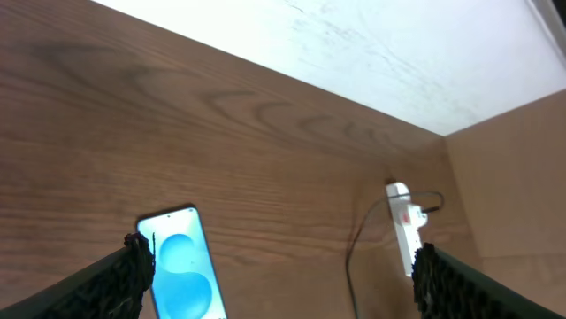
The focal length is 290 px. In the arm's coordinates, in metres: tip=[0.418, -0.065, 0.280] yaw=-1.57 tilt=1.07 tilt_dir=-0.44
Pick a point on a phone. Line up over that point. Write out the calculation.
Phone: pixel (186, 289)
Where the gripper would land: (114, 287)
Offset right in the picture ~ 0.074 m
Offset up in the picture ~ 0.001 m
Picture right, in the arm's axes = (cos(yaw), sin(yaw)) = (cos(-1.57), sin(-1.57)) = (0.001, -1.000)
Picture up, in the arm's axes = (-sin(yaw), cos(yaw)) = (1.000, 0.001)
Move = offset right * picture right + offset up * picture up = 0.074 * (0.001, -1.000) + 0.001 * (1.000, 0.001) = (0.001, -0.074) m
Goal = tip + move = (0.418, -0.065) + (0.001, -0.074) = (0.419, -0.139) m
Length of the move = sqrt(0.001**2 + (-0.074)**2) = 0.074 m
Lined up to begin with (within 0.02 m)? 0.074 >= 0.02, so no
